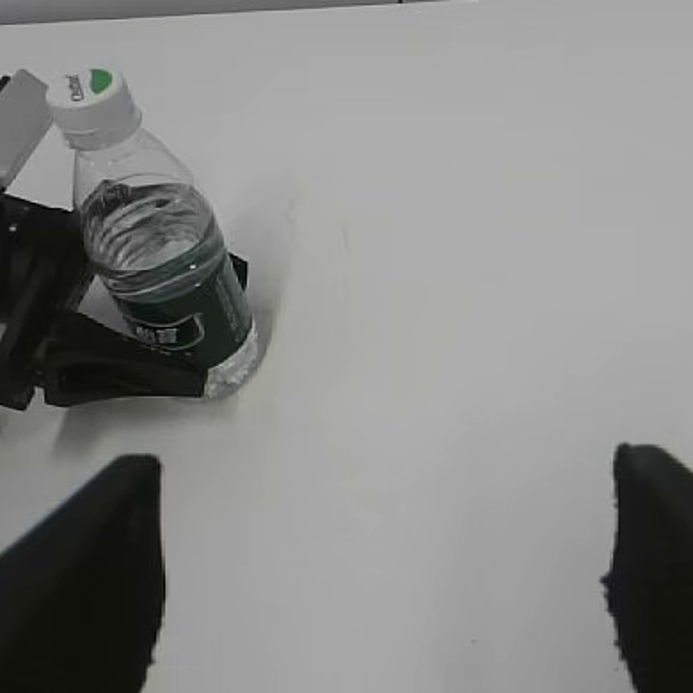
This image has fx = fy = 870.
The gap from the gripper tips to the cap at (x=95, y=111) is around 27 cm.
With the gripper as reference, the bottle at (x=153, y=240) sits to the left.
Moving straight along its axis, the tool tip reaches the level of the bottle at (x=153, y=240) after 27 cm.
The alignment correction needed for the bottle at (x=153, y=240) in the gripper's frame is 10 cm to the left and 5 cm down.
